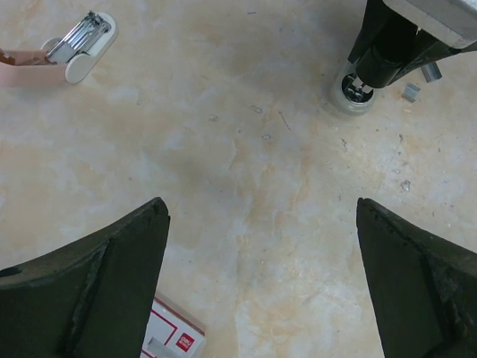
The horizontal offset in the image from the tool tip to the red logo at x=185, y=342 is 0.055 metres left.
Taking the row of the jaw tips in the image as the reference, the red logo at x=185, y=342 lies below it.
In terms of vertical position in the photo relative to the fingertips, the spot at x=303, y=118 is further up.
